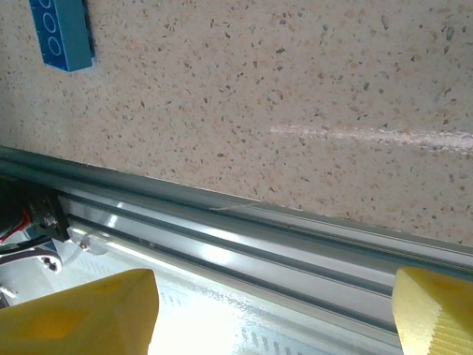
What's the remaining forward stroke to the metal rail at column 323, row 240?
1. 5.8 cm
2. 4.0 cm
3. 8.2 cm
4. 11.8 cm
4
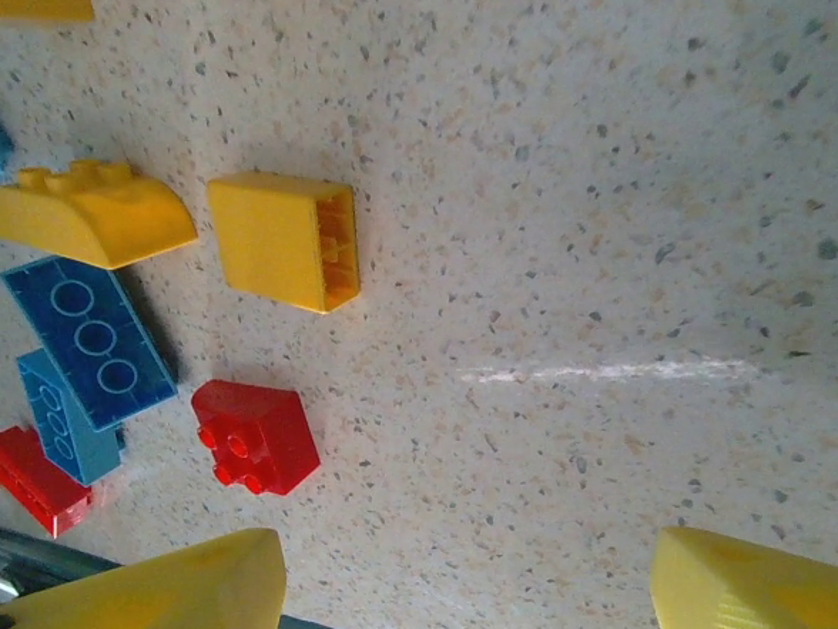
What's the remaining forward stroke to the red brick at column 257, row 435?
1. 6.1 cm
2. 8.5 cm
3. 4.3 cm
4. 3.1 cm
2
